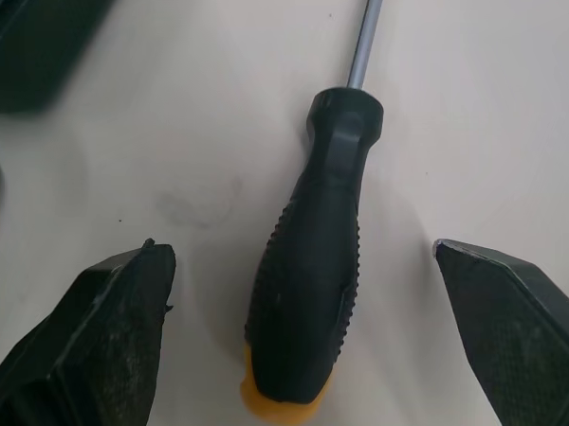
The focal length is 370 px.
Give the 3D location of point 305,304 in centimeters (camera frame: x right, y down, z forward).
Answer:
(0.5, 2.0, 8.0)

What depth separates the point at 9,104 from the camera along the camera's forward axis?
0.311ft

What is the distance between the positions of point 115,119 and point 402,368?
0.11 m

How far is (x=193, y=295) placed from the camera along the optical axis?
102 millimetres

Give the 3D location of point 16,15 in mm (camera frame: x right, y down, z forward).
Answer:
(-62, -46, 85)

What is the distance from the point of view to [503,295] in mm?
69

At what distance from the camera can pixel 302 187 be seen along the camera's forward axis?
94mm

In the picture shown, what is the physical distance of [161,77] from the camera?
114 mm

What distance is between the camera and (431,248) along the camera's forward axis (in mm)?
105

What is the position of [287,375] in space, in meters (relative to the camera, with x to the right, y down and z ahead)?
(0.001, 0.035, 0.080)

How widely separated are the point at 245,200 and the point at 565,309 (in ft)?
0.25

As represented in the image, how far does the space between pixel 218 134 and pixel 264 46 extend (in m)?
0.03

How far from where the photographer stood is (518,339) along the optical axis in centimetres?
6.5

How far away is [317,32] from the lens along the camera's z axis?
116mm

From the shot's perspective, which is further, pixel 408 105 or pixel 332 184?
pixel 408 105

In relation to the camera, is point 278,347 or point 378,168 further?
point 378,168

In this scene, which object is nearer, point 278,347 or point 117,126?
point 278,347

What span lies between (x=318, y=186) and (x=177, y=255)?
4.4 cm

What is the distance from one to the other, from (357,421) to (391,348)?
0.068 ft

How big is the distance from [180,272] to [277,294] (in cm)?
3.5

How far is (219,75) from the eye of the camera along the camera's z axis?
0.12m
